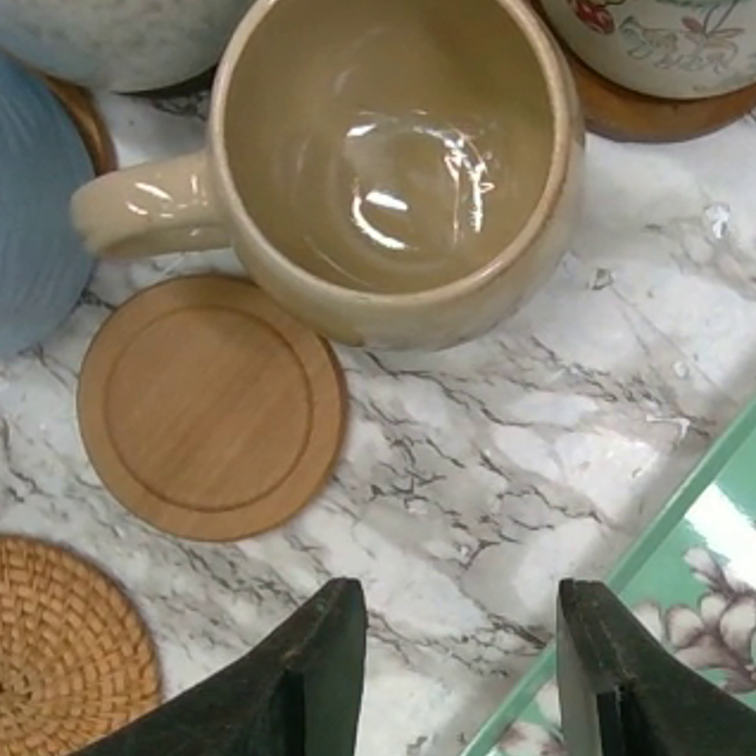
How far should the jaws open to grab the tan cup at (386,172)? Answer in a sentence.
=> I'd put it at 0.092 meters.
